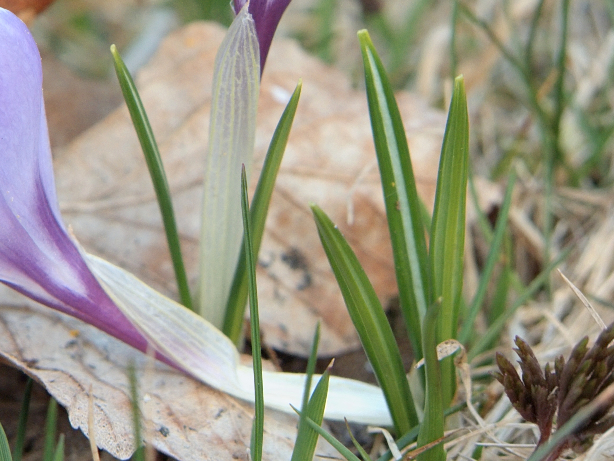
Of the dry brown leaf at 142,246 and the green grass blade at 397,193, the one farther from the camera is the dry brown leaf.
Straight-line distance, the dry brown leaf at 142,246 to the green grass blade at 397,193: 39 mm.
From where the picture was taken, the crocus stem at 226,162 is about 156 mm away.
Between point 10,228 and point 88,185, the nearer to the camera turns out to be point 10,228.
